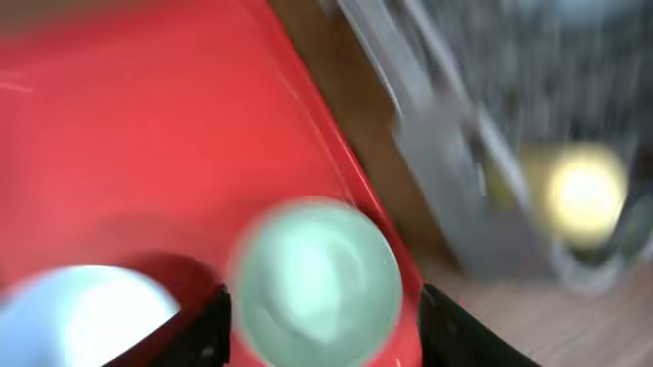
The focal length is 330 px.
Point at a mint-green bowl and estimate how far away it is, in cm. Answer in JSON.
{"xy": [316, 280], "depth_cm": 25.7}
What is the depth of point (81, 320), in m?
0.224
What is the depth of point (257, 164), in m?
0.268
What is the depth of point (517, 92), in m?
0.304
